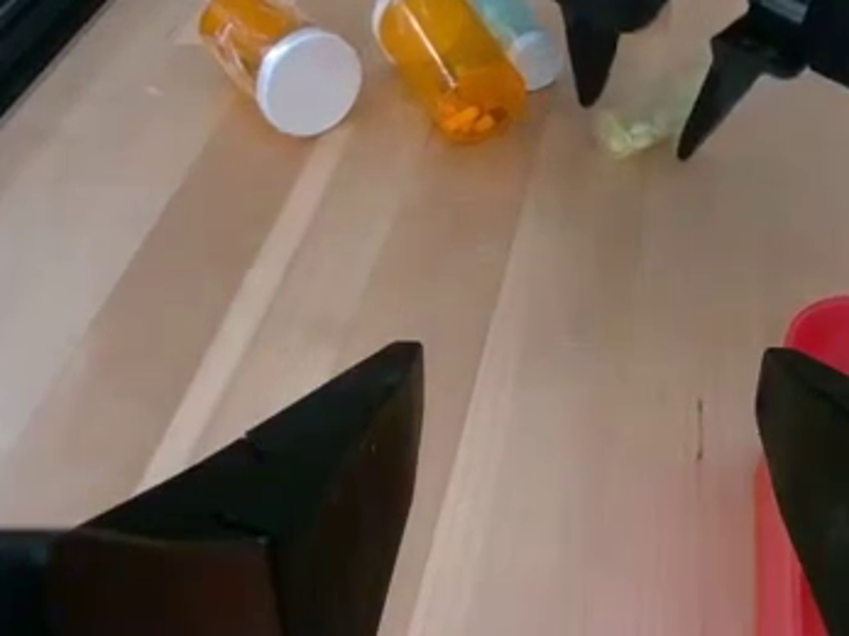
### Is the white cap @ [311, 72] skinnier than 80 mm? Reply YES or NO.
YES

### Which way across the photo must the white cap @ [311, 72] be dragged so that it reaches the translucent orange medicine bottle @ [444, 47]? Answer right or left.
Right

